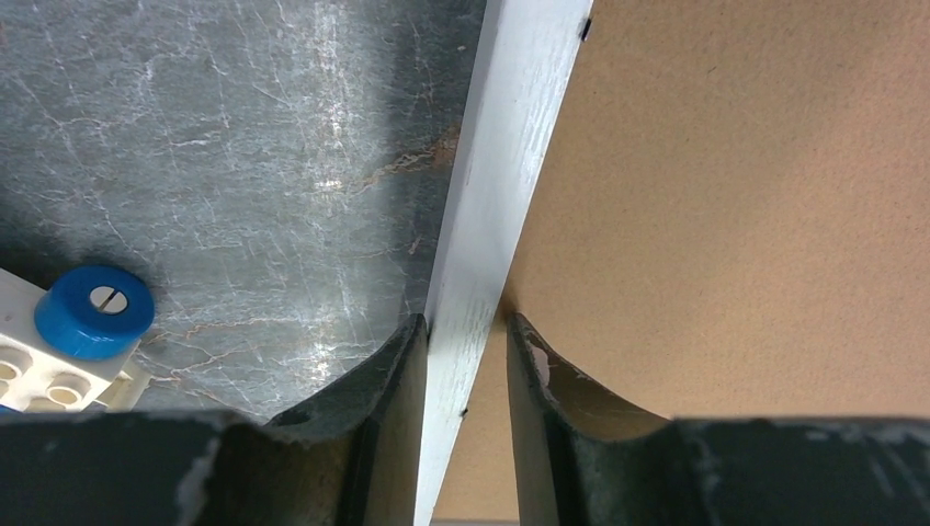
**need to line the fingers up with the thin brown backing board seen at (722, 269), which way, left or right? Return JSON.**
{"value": "right"}

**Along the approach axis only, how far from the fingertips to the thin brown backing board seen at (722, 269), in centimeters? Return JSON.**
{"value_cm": 1.2}

